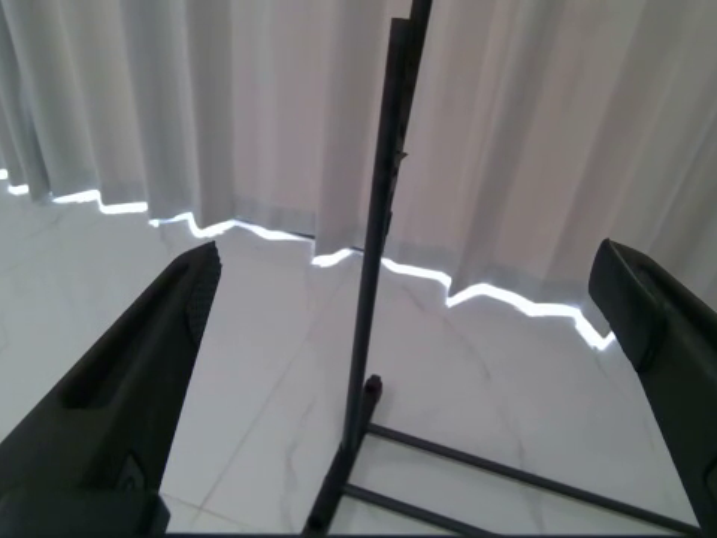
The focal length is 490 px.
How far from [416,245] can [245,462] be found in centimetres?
72.8

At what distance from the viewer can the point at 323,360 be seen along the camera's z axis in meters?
1.099

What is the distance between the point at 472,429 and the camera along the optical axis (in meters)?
0.993

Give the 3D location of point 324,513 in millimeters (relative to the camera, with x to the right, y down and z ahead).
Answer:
(-52, 395, 786)

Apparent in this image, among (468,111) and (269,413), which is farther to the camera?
(468,111)

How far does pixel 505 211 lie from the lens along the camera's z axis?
1243 mm

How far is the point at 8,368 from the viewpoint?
995mm

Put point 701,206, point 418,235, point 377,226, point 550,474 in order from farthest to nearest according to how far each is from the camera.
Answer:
point 418,235
point 701,206
point 550,474
point 377,226

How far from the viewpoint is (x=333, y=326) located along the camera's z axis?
1.198 m

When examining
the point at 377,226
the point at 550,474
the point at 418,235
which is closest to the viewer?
the point at 377,226

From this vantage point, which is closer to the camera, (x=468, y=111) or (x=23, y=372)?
(x=23, y=372)

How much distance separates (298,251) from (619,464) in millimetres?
942

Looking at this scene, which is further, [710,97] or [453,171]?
[453,171]

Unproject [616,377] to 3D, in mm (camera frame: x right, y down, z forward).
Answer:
(620, 260, 1147)

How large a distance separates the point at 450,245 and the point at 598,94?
1.636 ft

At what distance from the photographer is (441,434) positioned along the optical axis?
0.976m

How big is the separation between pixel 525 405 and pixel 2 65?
1614 millimetres

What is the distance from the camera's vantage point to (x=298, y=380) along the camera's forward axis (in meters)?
1.046

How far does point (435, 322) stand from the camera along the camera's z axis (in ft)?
4.104

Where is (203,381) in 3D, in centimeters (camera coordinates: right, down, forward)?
(-31.5, 23.3, 101.2)

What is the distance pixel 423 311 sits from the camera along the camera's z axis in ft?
4.198

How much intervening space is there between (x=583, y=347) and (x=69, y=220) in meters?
1.471

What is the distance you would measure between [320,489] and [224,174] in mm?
926
